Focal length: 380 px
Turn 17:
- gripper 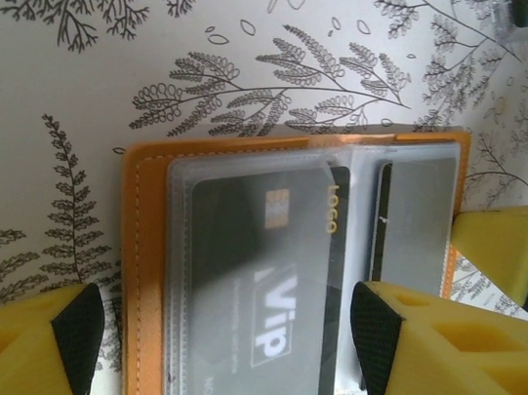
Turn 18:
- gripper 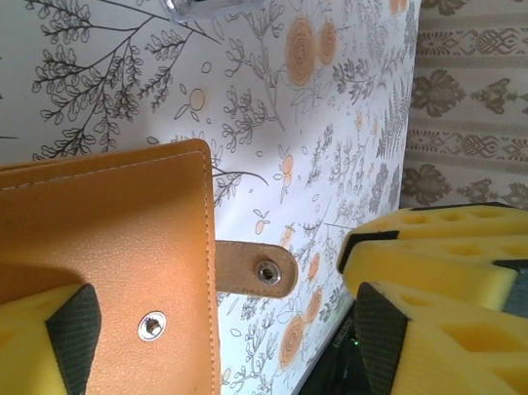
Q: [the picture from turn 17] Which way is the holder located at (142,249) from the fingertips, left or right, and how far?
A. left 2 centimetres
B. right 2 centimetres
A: A.
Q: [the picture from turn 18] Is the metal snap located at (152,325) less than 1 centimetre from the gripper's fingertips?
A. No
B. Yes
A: A.
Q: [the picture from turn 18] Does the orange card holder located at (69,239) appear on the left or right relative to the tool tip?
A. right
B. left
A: B.
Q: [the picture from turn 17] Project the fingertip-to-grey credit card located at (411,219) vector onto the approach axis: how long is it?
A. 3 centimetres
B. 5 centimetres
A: B.
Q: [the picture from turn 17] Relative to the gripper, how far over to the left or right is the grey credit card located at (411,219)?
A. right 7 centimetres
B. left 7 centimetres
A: A.
